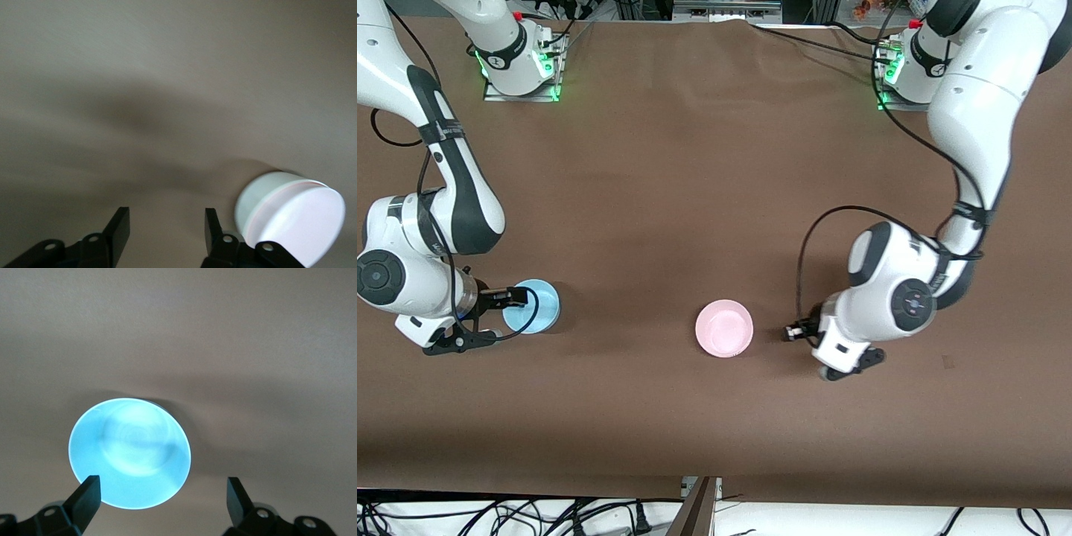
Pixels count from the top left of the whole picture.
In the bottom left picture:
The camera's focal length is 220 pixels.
fingertip-to-blue bowl seen at (129, 453) distance	10.0 cm.
